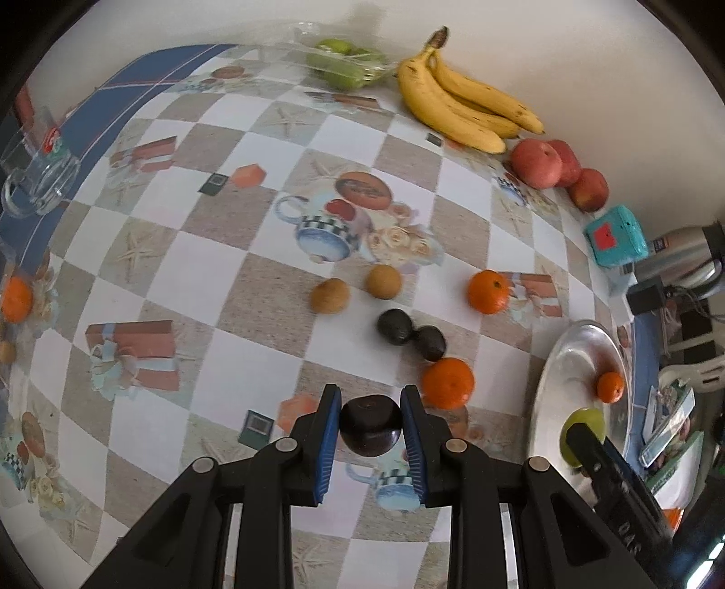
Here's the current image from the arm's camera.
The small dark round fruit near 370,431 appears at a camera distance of 9.7 centimeters.
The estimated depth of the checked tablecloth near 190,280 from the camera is 17.4 centimeters.
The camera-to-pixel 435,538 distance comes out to 17.2 centimeters.
